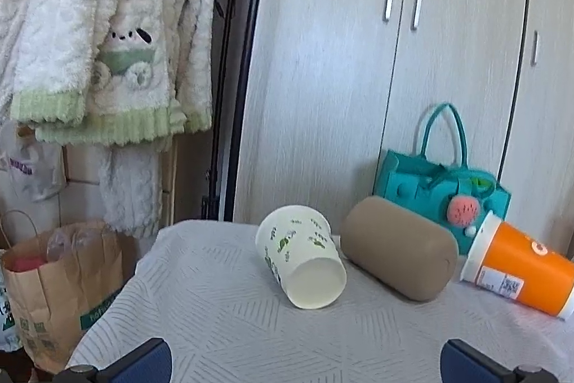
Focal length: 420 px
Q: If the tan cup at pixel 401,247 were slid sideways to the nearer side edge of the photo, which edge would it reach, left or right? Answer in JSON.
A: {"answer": "right"}
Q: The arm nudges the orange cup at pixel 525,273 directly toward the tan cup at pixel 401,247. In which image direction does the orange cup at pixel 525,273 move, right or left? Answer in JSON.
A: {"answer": "left"}
